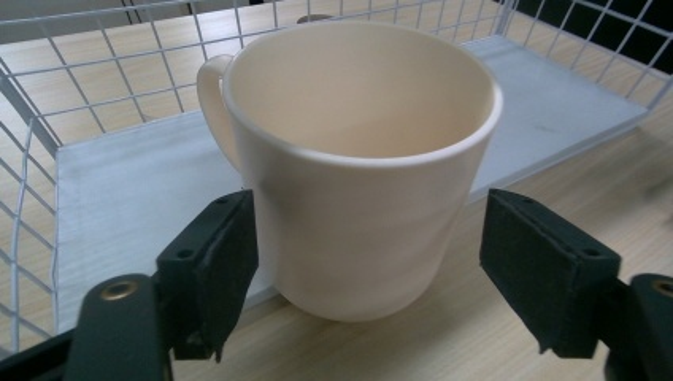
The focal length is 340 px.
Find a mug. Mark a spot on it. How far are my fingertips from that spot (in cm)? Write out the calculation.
Where the fingertips would meet: at (367, 210), depth ≈ 11.2 cm
Mug: at (349, 170), depth ≈ 6.9 cm
Forward = object depth − fingertip depth = 6.9 − 11.2 = -4.3 cm
Right of the fingertips ≈ -0.8 cm
Down from the fingertips ≈ -1.1 cm
Straight-line distance = √(forward² + right² + down²) = √((-4.3)² + (-0.8)² + (-1.1)²) = 4.5 cm
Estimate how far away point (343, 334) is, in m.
0.156
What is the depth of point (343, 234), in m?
0.084
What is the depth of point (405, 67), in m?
0.129
